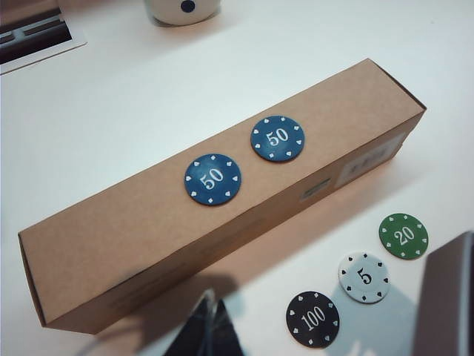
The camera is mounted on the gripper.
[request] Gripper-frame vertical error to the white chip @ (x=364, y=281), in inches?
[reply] Move the gripper 4.6 inches down.
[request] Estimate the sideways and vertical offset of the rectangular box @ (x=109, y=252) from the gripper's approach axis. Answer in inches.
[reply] Shift 2.9 inches left and 2.4 inches down.
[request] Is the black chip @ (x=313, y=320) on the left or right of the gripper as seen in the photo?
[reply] The answer is right.
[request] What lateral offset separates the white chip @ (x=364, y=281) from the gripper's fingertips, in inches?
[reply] 4.0 inches right, roughly.
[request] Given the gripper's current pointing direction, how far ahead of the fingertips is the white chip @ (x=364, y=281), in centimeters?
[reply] 12.7 centimeters more.
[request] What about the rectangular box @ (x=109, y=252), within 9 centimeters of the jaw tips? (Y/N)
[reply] N
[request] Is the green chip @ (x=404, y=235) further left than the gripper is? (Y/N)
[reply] N
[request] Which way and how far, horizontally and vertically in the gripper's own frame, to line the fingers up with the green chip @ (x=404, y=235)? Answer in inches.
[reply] Shift 5.5 inches right and 3.8 inches down.
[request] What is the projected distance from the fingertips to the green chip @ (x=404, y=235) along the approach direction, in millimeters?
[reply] That'd be 156 millimeters.
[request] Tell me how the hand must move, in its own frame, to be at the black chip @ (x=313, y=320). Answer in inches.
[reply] Go 2.4 inches right, 5.3 inches down and 4.1 inches forward.
